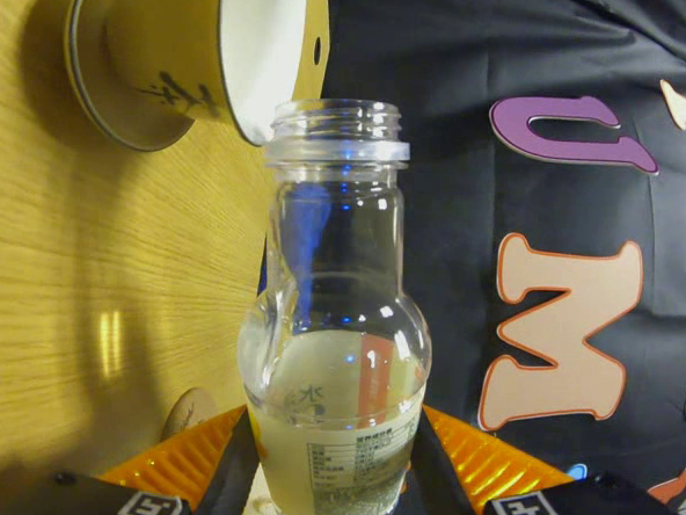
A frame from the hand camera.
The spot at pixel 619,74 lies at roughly 66.1 centimetres from the camera.
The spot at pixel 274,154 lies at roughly 8.6 centimetres from the camera.
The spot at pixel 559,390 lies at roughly 53.2 centimetres from the camera.
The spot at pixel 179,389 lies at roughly 20.8 centimetres from the camera.
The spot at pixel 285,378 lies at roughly 8.9 centimetres from the camera.
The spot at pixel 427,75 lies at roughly 68.4 centimetres from the camera.
